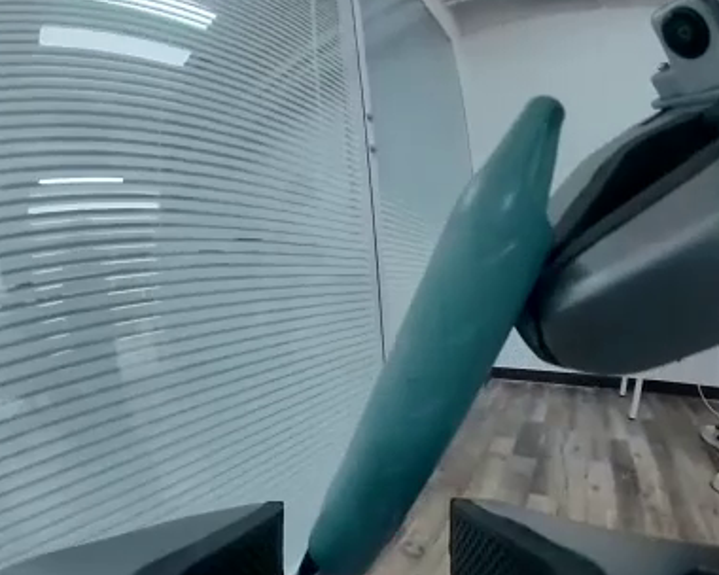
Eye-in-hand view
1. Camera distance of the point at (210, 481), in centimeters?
The point at (210, 481) sits about 39.9 cm away.
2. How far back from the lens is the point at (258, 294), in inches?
21.4 in.
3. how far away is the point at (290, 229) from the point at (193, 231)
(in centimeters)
Looks like 21.0 cm.
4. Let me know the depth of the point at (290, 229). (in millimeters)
It's about 625 mm away.
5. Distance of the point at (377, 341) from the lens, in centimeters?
The camera is 84.2 cm from the point at (377, 341).
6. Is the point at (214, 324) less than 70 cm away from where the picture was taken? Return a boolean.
true
